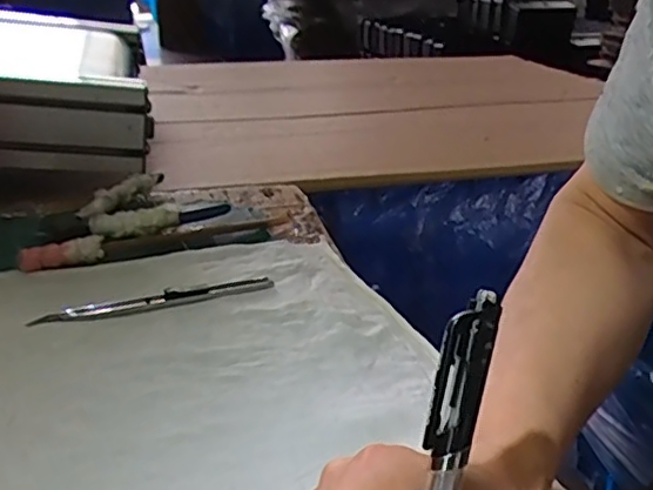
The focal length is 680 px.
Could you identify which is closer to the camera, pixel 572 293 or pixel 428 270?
pixel 572 293

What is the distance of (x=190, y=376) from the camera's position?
371mm

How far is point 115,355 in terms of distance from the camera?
1.259 feet

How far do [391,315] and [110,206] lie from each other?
0.908 feet

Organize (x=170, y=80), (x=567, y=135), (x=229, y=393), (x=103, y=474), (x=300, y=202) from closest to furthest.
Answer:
(x=103, y=474) → (x=229, y=393) → (x=300, y=202) → (x=567, y=135) → (x=170, y=80)

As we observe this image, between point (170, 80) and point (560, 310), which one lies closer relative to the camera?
point (560, 310)

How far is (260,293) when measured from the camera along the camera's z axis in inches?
17.85

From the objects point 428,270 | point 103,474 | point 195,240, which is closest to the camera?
point 103,474

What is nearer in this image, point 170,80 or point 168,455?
point 168,455

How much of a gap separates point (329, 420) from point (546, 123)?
798 millimetres

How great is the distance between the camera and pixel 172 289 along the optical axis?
0.444 m

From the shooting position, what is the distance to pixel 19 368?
1.210 feet

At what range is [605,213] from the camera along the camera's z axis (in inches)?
13.88

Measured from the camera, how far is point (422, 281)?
0.741m

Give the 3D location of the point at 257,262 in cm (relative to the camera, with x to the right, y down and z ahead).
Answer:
(-5.0, 1.3, 49.5)

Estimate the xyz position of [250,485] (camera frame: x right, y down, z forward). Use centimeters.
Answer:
(-3.3, 10.6, 30.2)

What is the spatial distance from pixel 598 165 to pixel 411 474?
0.206 metres

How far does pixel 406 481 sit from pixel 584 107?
3.135ft

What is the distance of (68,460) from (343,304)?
0.192 meters

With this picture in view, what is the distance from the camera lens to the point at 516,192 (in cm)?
75.7

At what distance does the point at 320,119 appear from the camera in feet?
3.133

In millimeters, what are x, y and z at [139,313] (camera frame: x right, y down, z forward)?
(-116, 42, 422)

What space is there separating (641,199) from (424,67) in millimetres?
1037
